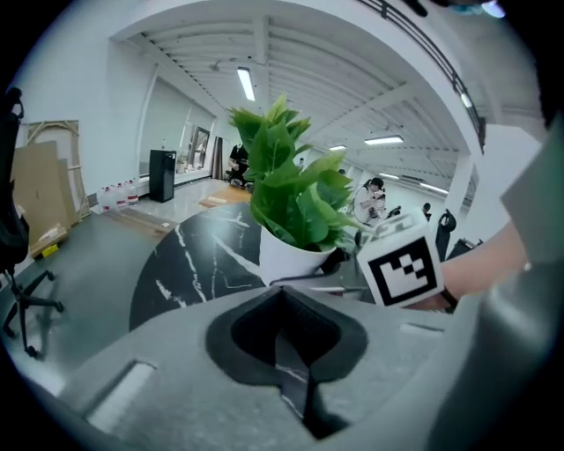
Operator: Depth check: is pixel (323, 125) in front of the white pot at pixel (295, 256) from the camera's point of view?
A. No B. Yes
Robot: A
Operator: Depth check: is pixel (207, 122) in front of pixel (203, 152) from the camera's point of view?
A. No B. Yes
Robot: B
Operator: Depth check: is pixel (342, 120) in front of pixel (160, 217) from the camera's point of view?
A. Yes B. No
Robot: B
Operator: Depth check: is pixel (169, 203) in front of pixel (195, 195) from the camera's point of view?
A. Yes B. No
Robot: A
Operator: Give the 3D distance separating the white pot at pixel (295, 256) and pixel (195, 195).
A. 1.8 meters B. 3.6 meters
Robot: B
